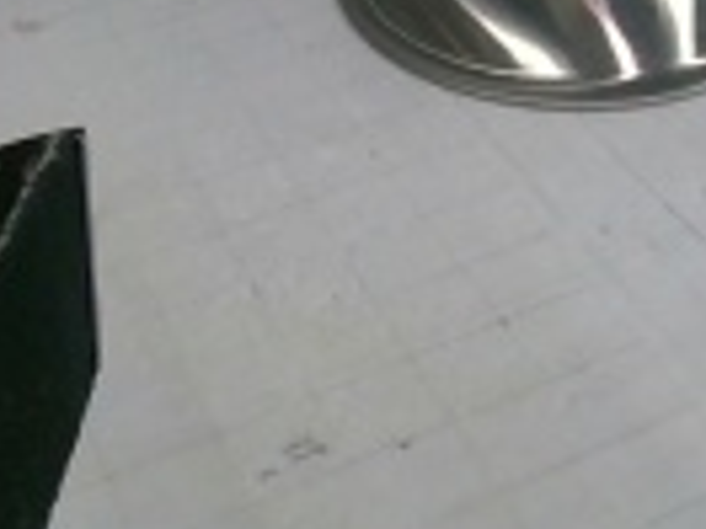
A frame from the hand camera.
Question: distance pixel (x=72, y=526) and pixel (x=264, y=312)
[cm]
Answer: 6.7 centimetres

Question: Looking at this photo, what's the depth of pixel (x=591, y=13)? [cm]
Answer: 34.0 centimetres

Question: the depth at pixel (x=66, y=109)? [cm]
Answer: 33.4 centimetres

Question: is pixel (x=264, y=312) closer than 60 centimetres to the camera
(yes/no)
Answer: yes

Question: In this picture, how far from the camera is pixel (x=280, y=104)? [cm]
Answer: 33.2 centimetres

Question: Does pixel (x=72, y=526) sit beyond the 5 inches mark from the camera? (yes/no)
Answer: yes

